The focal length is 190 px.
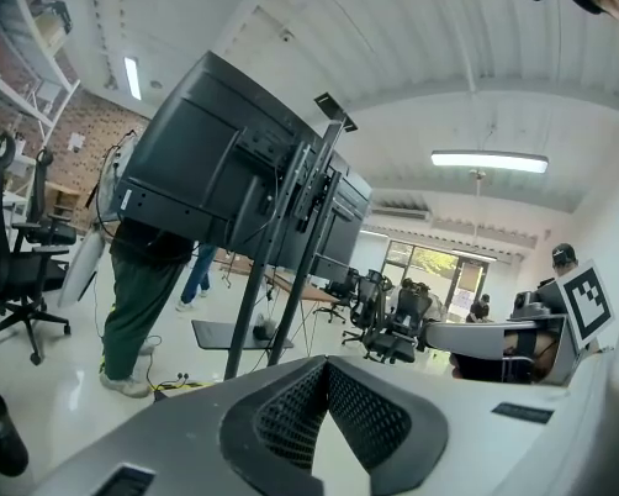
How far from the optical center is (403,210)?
411.9cm

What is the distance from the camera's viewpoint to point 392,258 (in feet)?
15.99

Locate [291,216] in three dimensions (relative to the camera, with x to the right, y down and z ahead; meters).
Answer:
(-0.080, -0.140, 0.826)

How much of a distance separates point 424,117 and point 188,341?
3368 mm

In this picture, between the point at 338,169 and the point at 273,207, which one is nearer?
the point at 273,207

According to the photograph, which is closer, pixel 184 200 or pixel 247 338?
pixel 184 200

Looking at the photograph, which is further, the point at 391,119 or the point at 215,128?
the point at 391,119

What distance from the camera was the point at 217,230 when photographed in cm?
65.6

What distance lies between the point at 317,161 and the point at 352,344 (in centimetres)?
267.7

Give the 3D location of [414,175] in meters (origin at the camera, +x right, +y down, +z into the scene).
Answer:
(1.863, -1.336, 2.940)

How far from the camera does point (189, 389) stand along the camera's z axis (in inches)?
37.50

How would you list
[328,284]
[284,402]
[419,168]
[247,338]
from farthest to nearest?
[328,284] → [419,168] → [247,338] → [284,402]

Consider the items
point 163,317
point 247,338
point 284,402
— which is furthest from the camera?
point 163,317

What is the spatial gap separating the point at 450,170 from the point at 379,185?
141.7cm

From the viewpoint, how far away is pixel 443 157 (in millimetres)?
1619

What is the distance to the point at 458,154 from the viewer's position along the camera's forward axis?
1.48 m

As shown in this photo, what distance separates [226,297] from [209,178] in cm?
261.8

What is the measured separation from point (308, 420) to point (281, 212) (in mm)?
650

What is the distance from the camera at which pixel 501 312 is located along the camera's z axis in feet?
10.30

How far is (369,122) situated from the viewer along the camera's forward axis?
2.16 m

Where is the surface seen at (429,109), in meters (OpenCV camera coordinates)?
(1.239, -1.533, 1.513)

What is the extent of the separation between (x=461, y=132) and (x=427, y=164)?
928mm

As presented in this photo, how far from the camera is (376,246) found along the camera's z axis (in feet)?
16.47
